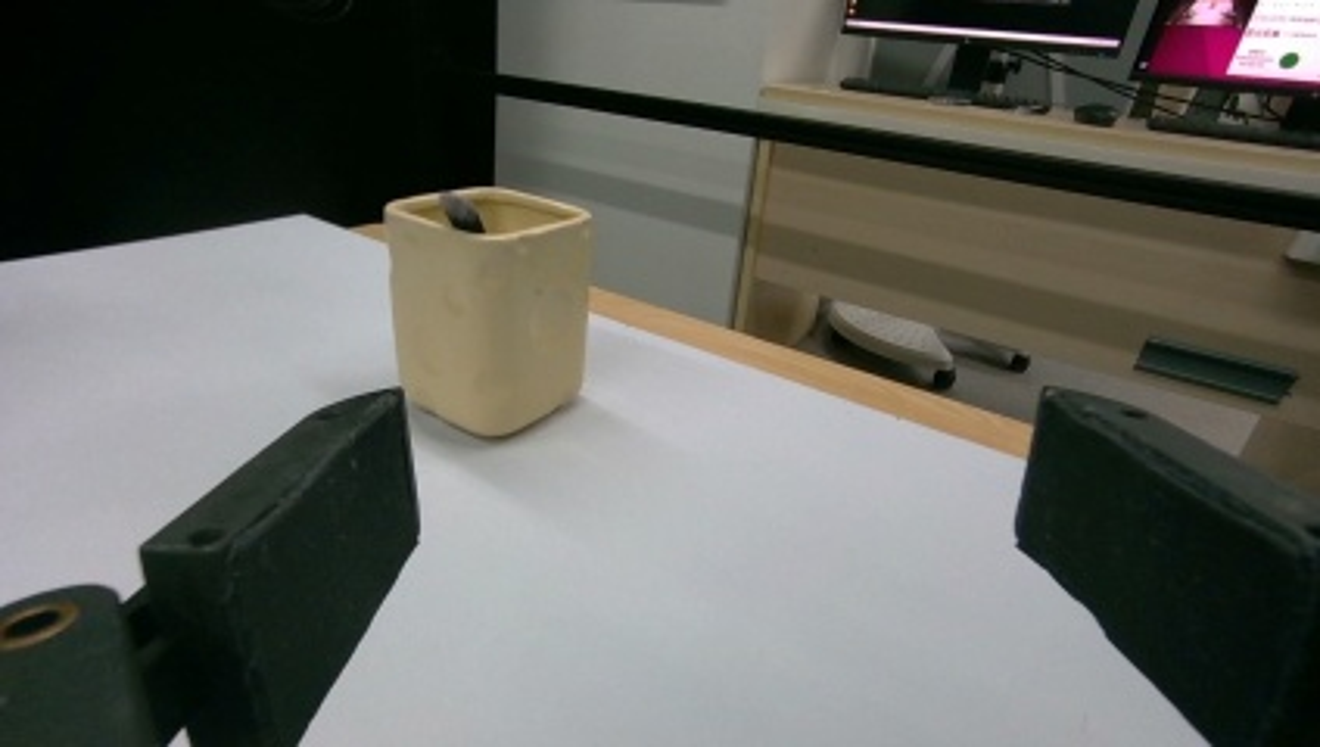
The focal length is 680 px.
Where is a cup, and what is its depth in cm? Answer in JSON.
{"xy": [487, 306], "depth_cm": 30.6}
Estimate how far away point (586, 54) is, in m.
1.560
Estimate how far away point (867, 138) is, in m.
1.055
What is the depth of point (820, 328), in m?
2.170
